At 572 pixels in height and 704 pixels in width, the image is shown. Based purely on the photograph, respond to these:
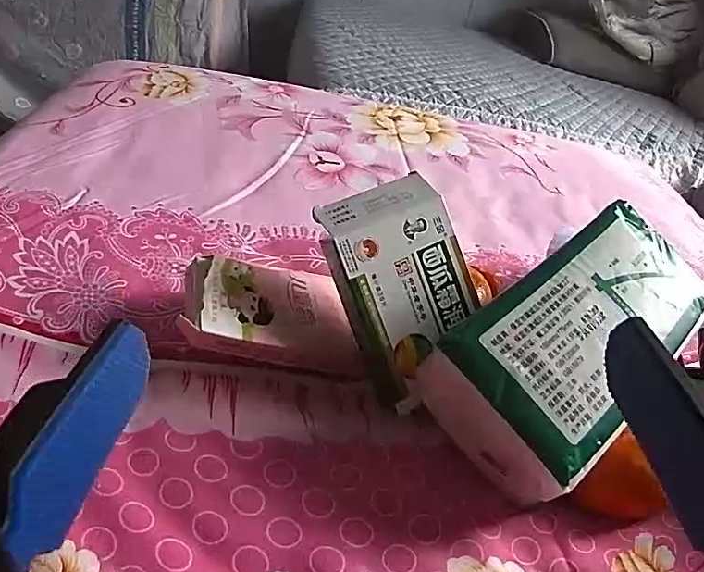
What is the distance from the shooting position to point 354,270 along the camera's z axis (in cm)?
27.2

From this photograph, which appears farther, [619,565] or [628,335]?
[619,565]

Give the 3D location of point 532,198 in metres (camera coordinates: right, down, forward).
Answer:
(0.167, -0.078, 0.506)

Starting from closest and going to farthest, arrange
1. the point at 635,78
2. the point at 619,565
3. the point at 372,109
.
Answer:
the point at 619,565 → the point at 372,109 → the point at 635,78

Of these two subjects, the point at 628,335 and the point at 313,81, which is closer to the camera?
the point at 628,335

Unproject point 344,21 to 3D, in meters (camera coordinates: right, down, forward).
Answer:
(-0.025, -0.723, 1.449)

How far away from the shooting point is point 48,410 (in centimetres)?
8.5

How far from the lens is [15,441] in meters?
0.075

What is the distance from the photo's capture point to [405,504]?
240 millimetres

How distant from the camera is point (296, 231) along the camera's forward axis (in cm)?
39.6

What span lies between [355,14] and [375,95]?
0.720 m

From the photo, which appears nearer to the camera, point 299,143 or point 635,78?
point 299,143

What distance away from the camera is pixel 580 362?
23.7 cm

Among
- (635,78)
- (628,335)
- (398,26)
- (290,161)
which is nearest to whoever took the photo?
(628,335)

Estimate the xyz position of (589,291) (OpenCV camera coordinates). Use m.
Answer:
(0.113, 0.006, 0.257)

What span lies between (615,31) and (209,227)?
1792 millimetres

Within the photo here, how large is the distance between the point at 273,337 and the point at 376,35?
132.5 cm

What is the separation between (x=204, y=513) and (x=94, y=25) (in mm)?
1359

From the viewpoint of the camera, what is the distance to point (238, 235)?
1.237ft

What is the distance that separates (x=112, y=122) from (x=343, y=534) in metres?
0.399

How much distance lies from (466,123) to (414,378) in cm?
42.7

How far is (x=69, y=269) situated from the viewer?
311 mm

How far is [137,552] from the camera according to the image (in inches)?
7.67
